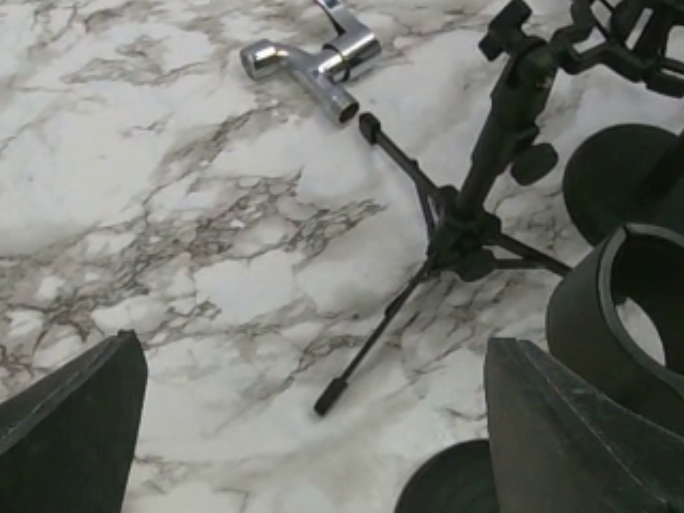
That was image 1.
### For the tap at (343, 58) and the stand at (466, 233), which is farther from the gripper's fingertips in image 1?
The tap

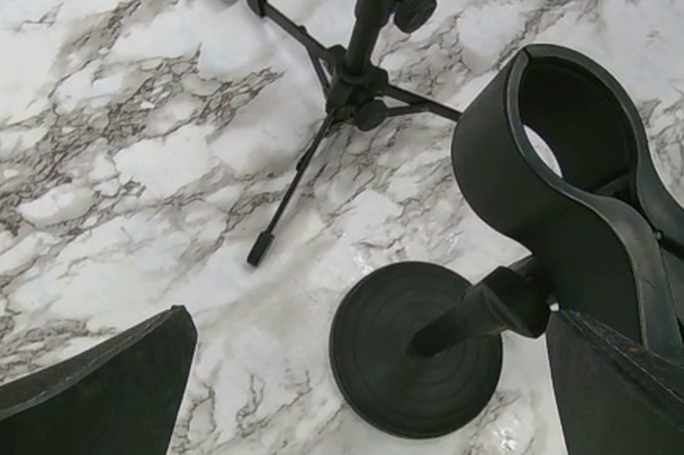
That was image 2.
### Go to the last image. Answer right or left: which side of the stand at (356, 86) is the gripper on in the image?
Right

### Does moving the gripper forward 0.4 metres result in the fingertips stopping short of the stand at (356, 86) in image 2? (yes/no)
No

